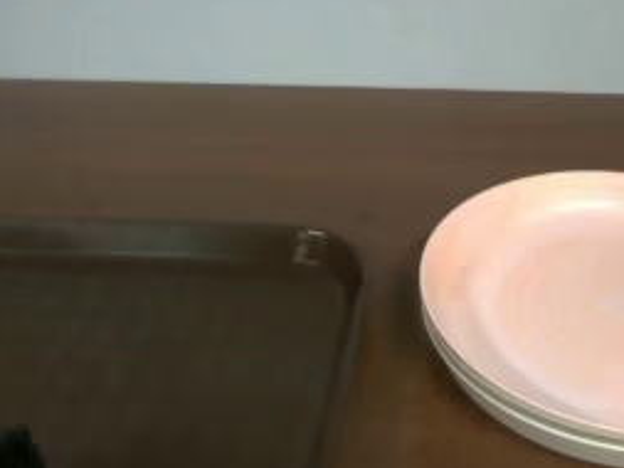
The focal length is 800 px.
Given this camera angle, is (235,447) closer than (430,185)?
Yes

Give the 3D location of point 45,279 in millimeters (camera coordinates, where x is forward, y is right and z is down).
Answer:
(443, -137, 23)

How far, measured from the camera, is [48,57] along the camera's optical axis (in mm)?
689

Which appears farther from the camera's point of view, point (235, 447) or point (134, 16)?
point (134, 16)

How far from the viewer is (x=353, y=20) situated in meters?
0.607

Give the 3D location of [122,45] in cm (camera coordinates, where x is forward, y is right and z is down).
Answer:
(66.5, -15.2, -15.4)

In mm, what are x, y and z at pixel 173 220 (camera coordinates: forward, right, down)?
(454, -74, -8)

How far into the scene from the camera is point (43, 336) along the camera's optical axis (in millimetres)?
402

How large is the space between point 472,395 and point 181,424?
0.120m

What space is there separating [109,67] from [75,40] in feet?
0.112

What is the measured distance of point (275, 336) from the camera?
1.261 ft

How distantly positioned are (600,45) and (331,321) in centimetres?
33.1

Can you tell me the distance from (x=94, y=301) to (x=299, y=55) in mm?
292

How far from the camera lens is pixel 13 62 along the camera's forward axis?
69.8cm

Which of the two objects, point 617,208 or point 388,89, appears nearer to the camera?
point 617,208

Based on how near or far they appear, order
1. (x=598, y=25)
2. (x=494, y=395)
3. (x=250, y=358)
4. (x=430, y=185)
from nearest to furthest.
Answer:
(x=494, y=395) → (x=250, y=358) → (x=430, y=185) → (x=598, y=25)

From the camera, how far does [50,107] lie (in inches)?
25.31

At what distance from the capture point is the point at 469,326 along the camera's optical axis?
364mm

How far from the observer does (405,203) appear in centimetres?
47.4

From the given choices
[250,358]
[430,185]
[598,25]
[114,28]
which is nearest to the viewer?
[250,358]

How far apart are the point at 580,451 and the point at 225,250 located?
0.717ft

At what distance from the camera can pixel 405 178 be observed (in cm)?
50.0

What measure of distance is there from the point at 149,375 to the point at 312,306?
0.081 m
